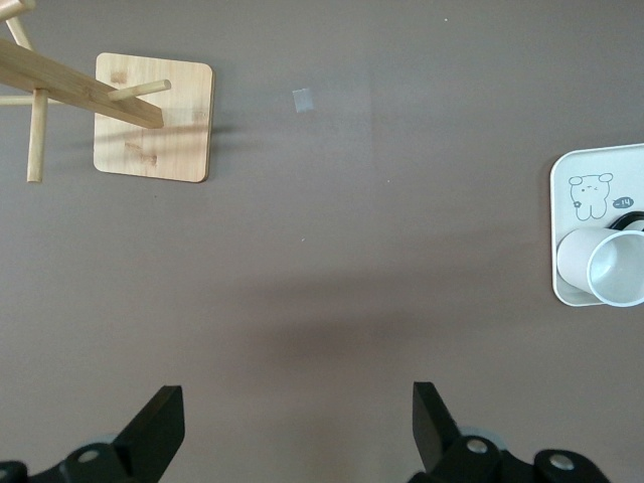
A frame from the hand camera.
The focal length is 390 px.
Q: distance the surface at (x=336, y=220) and the surface at (x=261, y=325)
(Unit: centimetres) Format: JSON
A: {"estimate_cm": 19.2}
Q: Along the viewing direction, how far away is the surface at (x=336, y=220) in centimetres? Format: JSON
A: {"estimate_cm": 55.7}
Q: Estimate depth: the surface at (x=19, y=126). (Unit: centimetres) Format: JSON
A: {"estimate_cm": 55.4}
Q: What distance separates the surface at (x=291, y=263) from the camera in centimetres? Format: JSON
A: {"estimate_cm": 56.7}
